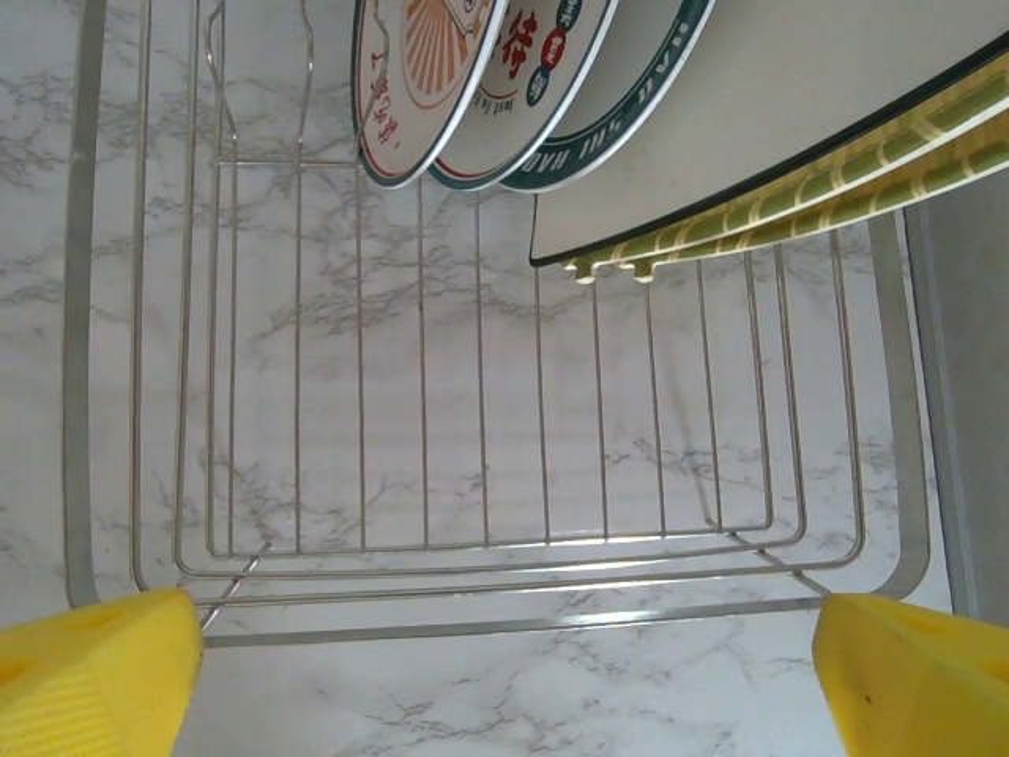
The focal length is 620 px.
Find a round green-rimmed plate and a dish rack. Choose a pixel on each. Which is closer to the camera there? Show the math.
Round green-rimmed plate: pixel (650, 40), depth ≈ 24.1 cm
Dish rack: pixel (390, 432), depth ≈ 32.8 cm
Compare the depths: 24.1 < 32.8
Closer to the camera: round green-rimmed plate
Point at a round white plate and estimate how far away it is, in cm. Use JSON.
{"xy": [552, 38], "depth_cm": 25.0}
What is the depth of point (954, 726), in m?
0.066
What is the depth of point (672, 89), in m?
0.257
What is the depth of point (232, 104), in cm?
33.8
